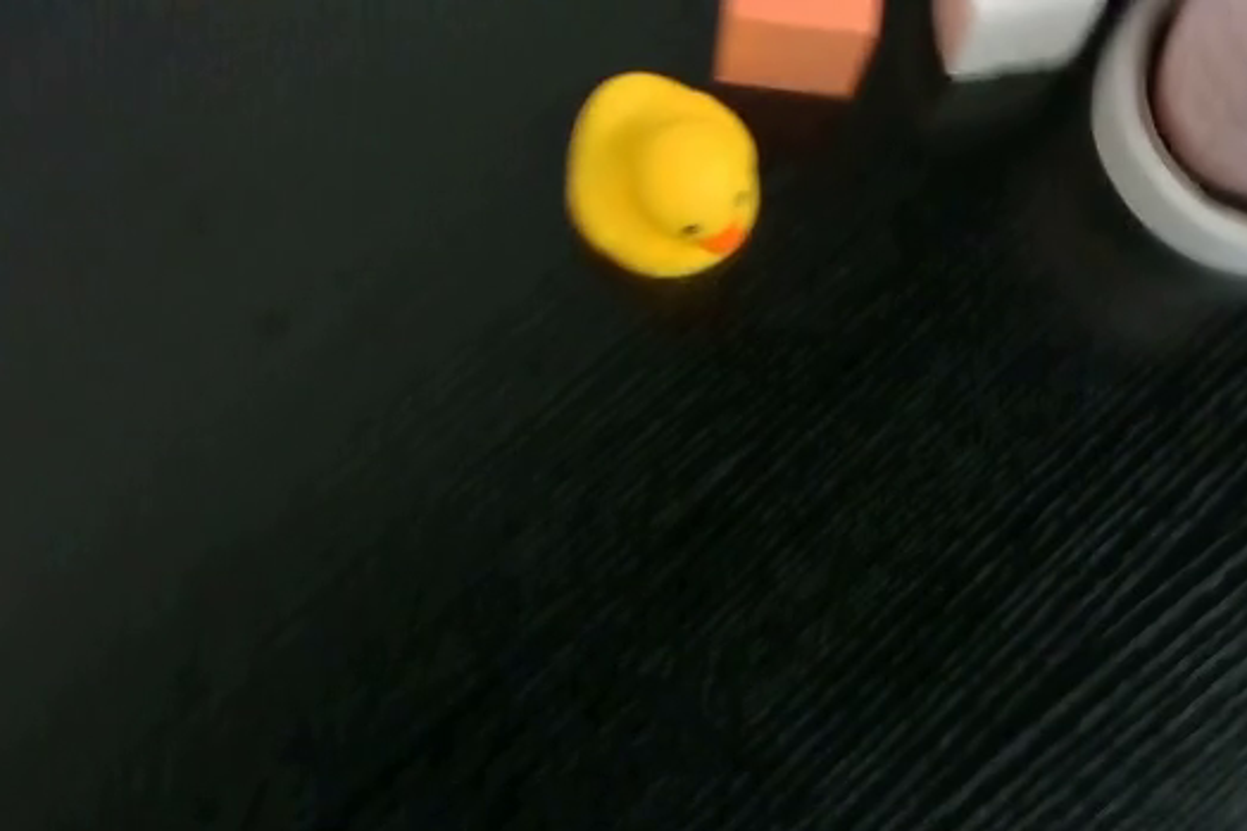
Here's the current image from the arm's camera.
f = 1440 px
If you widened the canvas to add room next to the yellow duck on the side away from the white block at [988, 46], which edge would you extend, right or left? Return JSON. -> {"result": "left"}
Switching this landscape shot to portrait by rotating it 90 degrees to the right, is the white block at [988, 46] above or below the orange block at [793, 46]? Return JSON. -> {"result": "below"}
